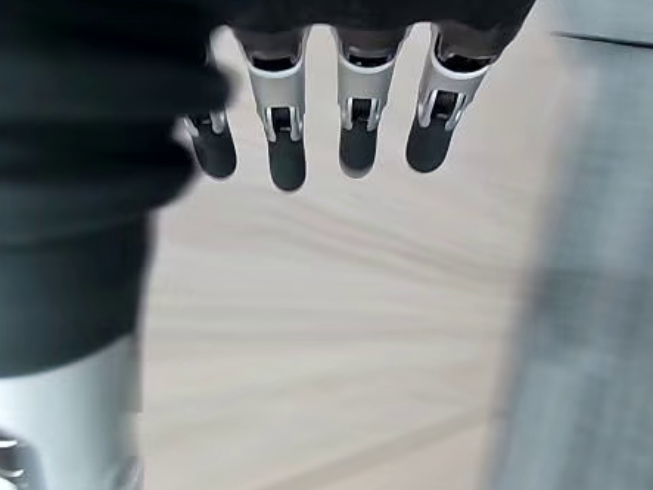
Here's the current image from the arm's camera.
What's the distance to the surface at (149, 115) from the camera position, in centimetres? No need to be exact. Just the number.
5

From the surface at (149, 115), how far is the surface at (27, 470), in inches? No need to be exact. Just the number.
3

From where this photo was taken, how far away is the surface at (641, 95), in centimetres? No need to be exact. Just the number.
62

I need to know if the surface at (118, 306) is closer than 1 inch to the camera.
No.

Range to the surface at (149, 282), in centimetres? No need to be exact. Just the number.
30

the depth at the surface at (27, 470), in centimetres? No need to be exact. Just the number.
8

